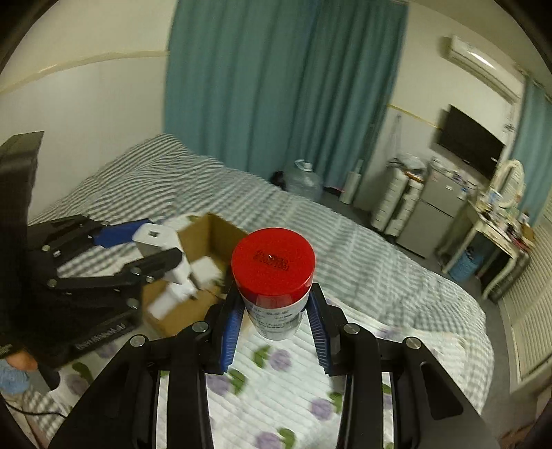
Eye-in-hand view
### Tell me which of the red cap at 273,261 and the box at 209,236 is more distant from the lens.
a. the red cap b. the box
b. the box

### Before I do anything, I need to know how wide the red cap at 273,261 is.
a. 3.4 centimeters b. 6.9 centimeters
a. 3.4 centimeters

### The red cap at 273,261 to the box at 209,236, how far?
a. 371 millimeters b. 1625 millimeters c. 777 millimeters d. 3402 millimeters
a. 371 millimeters

